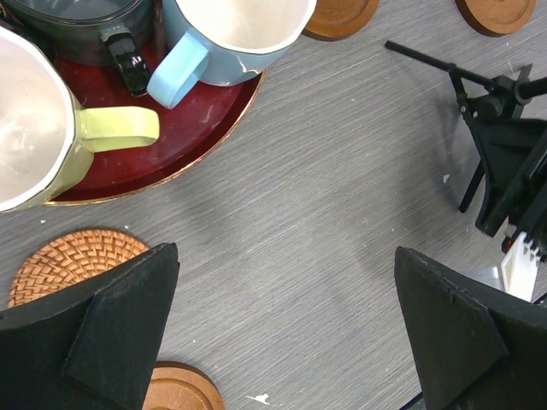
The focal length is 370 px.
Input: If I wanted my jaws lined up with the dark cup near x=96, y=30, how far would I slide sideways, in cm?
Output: 10.3 left
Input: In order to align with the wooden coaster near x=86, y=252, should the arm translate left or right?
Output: left
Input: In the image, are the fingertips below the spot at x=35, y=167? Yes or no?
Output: Yes
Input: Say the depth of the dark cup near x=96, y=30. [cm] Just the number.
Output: 19.7
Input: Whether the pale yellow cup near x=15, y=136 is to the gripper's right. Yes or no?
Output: No
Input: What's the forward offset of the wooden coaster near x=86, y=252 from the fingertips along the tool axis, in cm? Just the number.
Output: 6.6
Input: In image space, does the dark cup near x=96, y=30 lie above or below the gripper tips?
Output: Above
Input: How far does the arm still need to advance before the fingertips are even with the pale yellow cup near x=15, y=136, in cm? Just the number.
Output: 11.0
